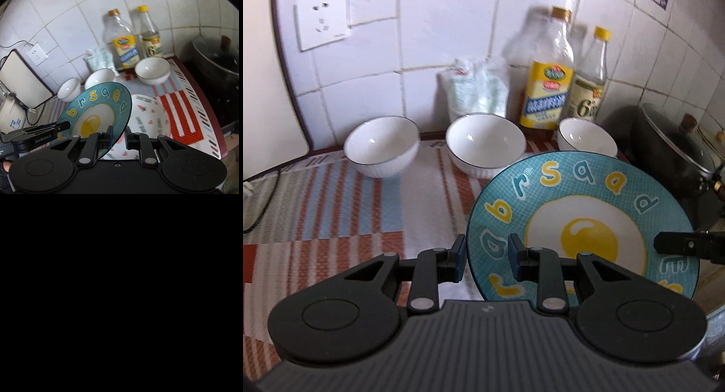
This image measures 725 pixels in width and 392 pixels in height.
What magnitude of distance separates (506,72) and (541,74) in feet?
0.220

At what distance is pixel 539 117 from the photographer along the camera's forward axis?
39.0 cm

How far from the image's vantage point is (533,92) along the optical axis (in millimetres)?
353

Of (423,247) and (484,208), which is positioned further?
(423,247)

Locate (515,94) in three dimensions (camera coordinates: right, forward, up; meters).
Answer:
(0.058, 0.405, 0.181)

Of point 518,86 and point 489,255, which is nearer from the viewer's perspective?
point 489,255

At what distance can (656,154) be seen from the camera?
366 mm

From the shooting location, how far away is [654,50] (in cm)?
36.6

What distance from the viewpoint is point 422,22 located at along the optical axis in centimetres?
26.2

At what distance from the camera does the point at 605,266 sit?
7.8 centimetres

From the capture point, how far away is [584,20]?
30.1 cm

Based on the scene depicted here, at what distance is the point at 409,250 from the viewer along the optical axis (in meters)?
0.264

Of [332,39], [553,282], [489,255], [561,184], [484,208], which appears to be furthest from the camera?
[332,39]

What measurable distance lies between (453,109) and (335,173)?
0.774ft

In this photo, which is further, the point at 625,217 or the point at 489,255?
the point at 625,217

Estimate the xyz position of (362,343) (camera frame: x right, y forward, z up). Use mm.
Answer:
(-30, 39, -38)

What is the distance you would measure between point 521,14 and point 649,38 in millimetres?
348

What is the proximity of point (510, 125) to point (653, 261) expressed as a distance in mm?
285

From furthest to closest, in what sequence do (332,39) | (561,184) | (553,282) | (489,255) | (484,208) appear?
(332,39) → (561,184) → (484,208) → (489,255) → (553,282)

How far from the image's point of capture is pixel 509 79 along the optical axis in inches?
14.52

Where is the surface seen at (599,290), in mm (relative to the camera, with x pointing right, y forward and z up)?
(37, 61, -33)

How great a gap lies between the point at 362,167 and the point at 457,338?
0.935 feet

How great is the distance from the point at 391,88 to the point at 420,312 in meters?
0.375
